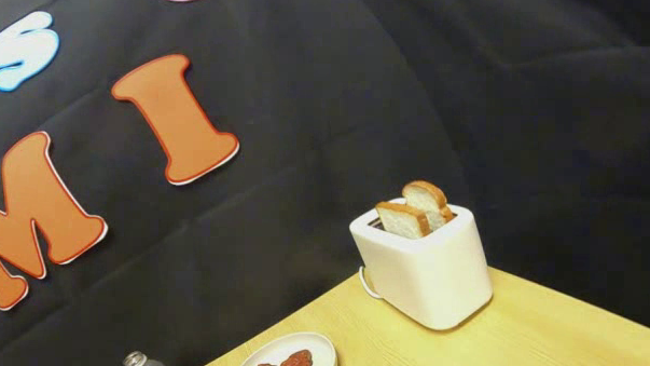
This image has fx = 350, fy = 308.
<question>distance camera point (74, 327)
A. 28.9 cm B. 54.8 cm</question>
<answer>B.</answer>
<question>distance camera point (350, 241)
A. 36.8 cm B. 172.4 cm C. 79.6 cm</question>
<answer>C.</answer>
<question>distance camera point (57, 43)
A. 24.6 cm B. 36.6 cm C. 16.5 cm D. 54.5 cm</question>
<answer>D.</answer>
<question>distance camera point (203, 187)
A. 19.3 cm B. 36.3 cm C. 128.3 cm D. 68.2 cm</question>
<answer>D.</answer>
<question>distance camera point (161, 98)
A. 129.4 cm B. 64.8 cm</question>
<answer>B.</answer>
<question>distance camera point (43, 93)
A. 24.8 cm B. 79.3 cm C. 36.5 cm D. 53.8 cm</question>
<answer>D.</answer>
